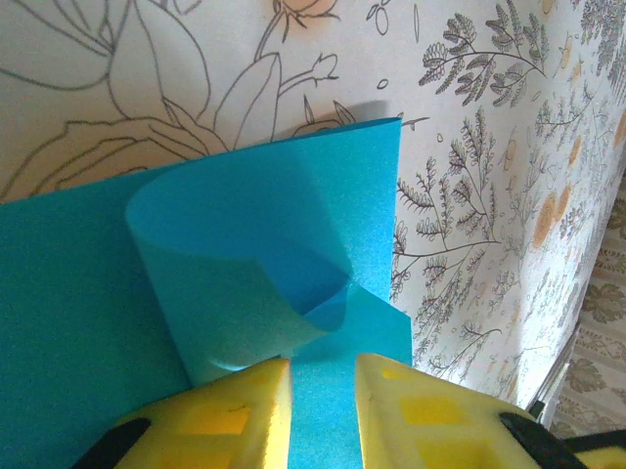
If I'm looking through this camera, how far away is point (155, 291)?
approx. 6.1 cm
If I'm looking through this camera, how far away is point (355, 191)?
approx. 8.8 cm
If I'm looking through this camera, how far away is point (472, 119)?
approx. 13.3 cm
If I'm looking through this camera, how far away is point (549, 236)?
approx. 27.3 cm
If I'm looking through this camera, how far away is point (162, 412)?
approx. 6.5 cm
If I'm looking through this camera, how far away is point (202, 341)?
approx. 7.0 cm
